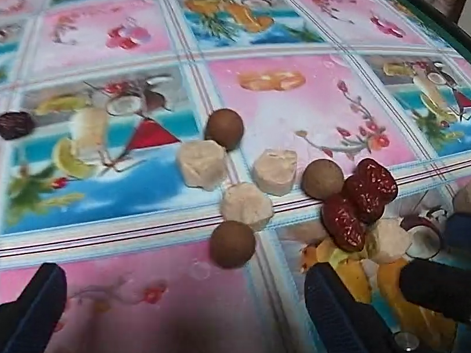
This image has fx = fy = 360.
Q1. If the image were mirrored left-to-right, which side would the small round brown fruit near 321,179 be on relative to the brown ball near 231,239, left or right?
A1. Left.

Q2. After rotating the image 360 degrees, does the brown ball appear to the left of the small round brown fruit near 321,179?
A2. Yes.

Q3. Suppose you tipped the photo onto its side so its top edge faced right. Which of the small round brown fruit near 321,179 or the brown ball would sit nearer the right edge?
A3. The small round brown fruit.

